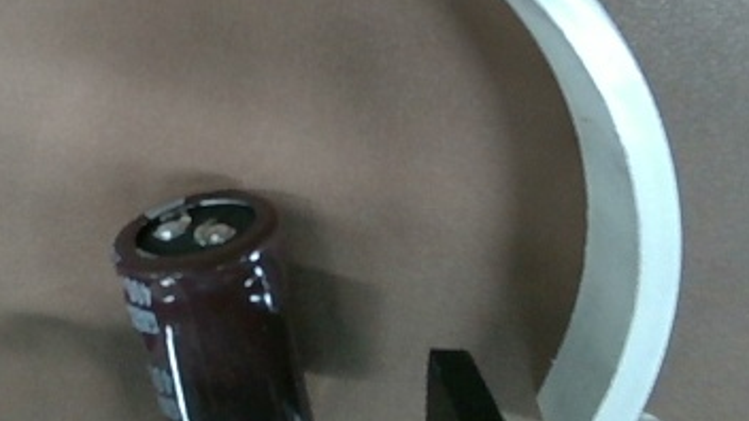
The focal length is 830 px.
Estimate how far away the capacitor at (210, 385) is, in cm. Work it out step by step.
Actual size ~ 2.5 cm
Edge pixels: (157, 400), (297, 361)
Apparent size = sqrt((297 - 157)**2 + (400 - 361)**2) = 145 px
Depth = focal length * actual size / apparent size = 830 * 2.5 / 145 = 14.3 cm
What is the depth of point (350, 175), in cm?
15.5
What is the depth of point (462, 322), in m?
0.16
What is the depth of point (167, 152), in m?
0.15
